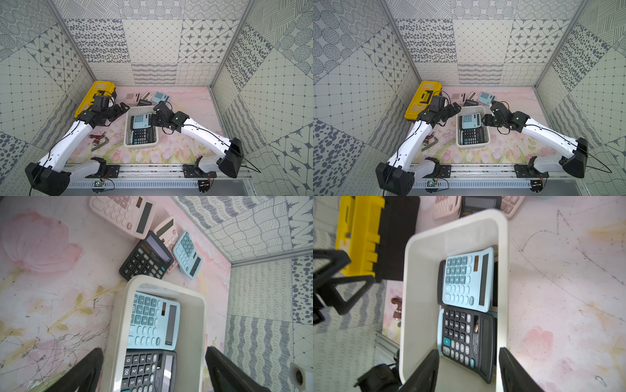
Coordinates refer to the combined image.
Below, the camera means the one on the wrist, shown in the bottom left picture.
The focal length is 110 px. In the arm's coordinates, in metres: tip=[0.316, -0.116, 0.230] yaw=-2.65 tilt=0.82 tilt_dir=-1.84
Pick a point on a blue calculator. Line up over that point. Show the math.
Blue calculator: pixel (152, 321)
Going straight down, the gripper lands at: (124, 335)
Offset right in the image ≈ 0.102 m
Offset up in the image ≈ -0.002 m
Image right, in the arm's axes = (cos(yaw), sin(yaw)) = (cos(-2.65), sin(-2.65)) = (-0.882, -0.472)
Image up, in the arm's axes = (-sin(yaw), cos(yaw)) = (0.472, -0.882)
Move = offset right × image right + offset up × image up = 0.102 × (-0.882, -0.472) + (-0.002) × (0.472, -0.882) = (-0.091, -0.046) m
New position = tip + move = (0.316, -0.116) + (-0.091, -0.046) = (0.225, -0.162) m
Length of the move = √((-0.091)² + (-0.046)²) = 0.102 m
Already lined up (within 0.02 m)? 0.102 ≥ 0.02, so no
